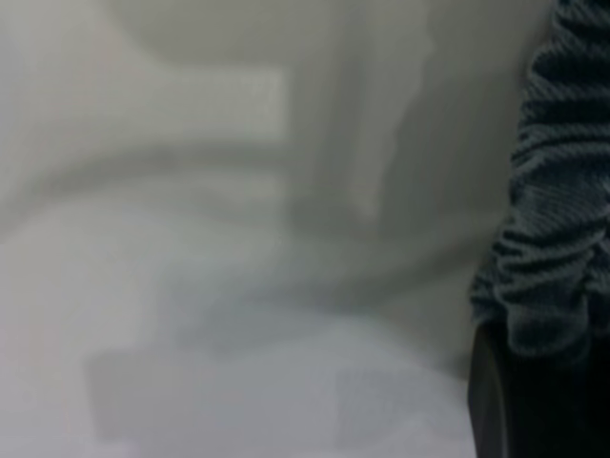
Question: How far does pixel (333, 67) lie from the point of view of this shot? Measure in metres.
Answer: 0.181

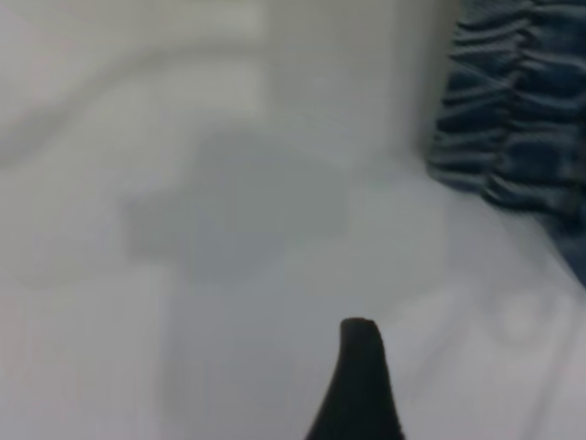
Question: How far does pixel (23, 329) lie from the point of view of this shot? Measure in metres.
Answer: 0.275

